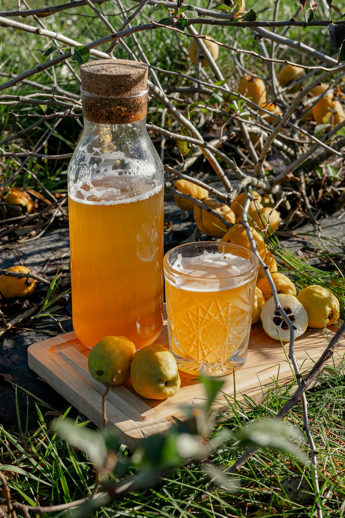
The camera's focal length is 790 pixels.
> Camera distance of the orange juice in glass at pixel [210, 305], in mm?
780
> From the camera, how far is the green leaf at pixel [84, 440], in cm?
48.5
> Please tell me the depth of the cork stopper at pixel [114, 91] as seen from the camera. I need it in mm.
725
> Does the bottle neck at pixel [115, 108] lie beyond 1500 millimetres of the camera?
nope
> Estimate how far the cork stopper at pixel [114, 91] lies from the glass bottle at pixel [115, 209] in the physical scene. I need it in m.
0.116
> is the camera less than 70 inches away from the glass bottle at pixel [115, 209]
yep
